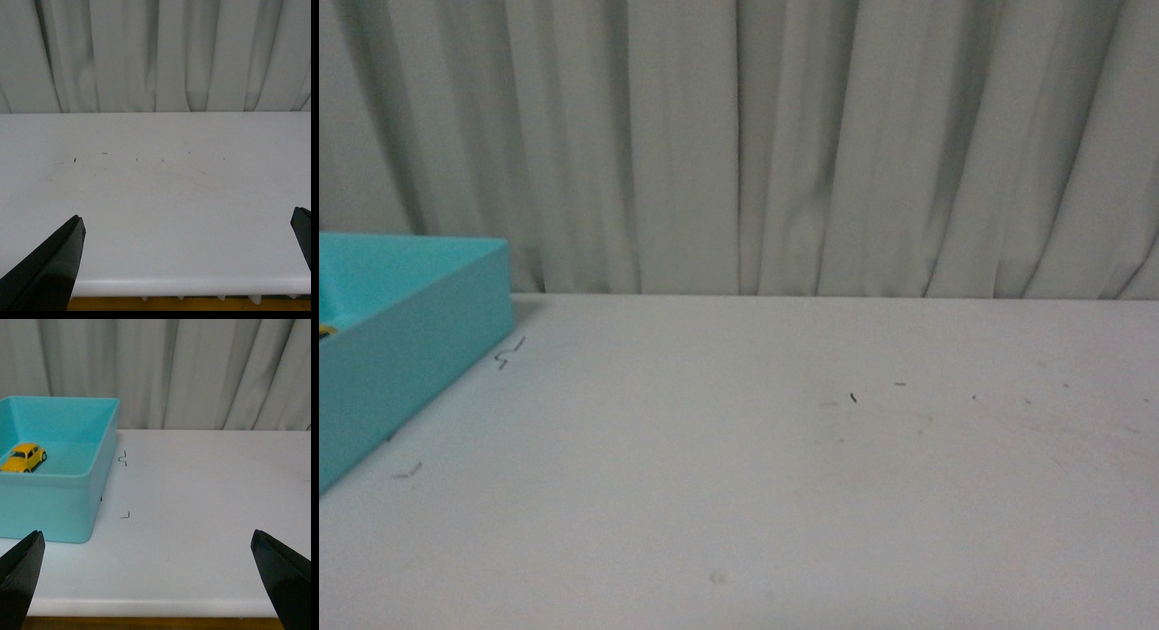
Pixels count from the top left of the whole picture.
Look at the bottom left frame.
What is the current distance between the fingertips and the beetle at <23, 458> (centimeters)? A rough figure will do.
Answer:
From the fingertips, the distance to the beetle at <23, 458> comes to 41 cm.
